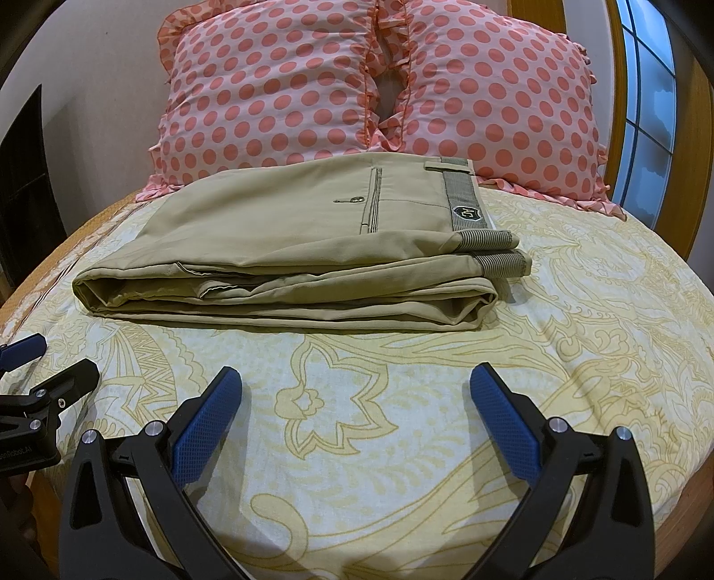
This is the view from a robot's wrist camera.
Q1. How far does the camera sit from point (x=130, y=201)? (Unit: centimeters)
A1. 42.4 centimeters.

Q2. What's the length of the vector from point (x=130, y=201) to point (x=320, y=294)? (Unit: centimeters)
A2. 58.7 centimeters.

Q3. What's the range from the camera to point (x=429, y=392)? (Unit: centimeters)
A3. 10.6 centimeters.

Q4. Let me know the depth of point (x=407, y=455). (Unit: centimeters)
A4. 8.5 centimeters.

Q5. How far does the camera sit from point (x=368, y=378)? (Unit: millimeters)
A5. 114 millimeters.

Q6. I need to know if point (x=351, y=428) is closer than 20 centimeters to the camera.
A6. Yep.

